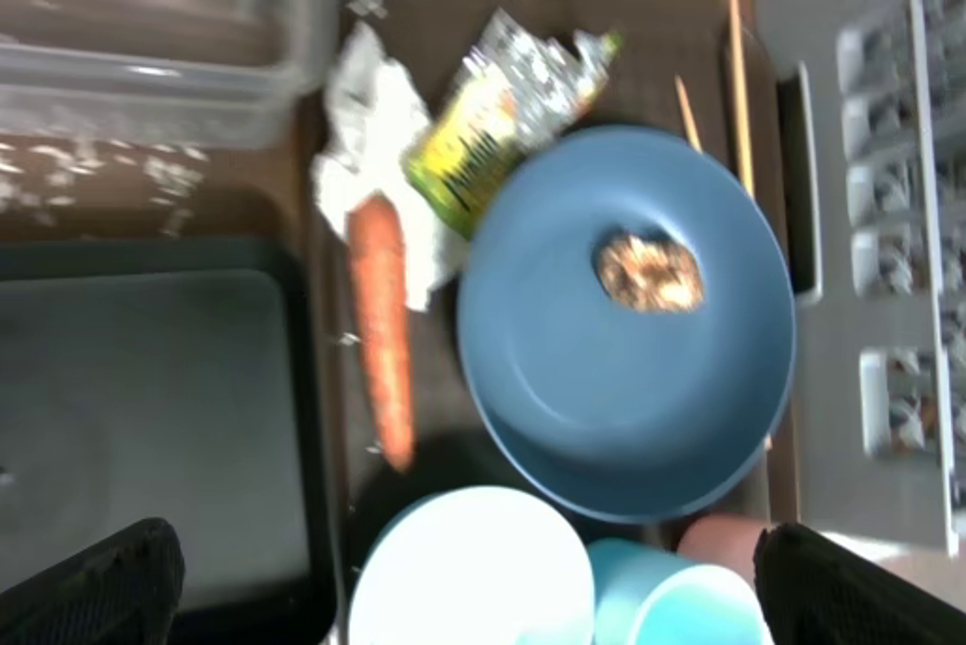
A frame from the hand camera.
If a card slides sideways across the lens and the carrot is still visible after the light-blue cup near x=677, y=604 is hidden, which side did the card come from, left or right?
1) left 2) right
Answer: 2) right
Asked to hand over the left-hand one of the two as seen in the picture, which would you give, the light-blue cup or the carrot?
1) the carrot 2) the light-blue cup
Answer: 1) the carrot
